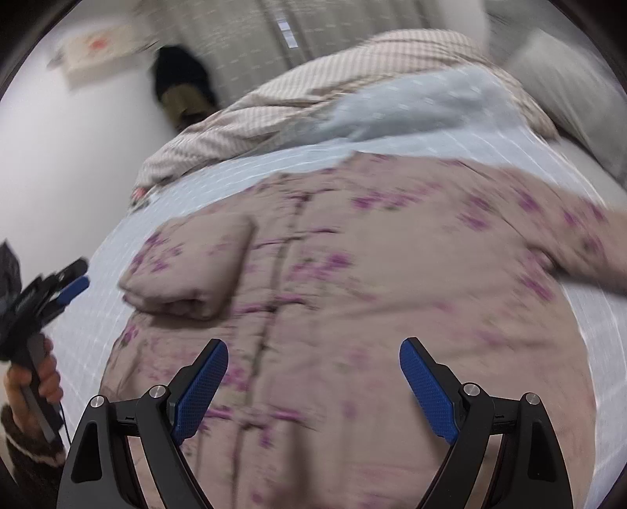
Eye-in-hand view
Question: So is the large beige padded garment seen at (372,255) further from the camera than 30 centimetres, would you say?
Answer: No

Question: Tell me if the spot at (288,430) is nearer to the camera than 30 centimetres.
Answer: Yes

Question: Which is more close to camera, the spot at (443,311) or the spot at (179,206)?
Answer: The spot at (443,311)

